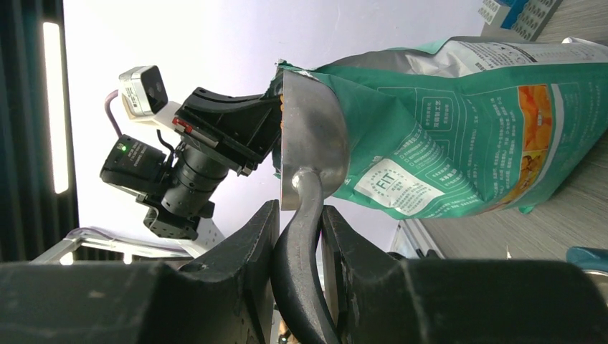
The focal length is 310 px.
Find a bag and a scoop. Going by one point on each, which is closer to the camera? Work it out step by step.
Bag: pixel (475, 114), depth ≈ 27.1 cm
Scoop: pixel (315, 153), depth ≈ 16.1 cm
Depths: 16.1 < 27.1
Closer: scoop
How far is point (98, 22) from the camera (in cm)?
71.3
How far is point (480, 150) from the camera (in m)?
0.276
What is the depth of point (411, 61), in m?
0.299
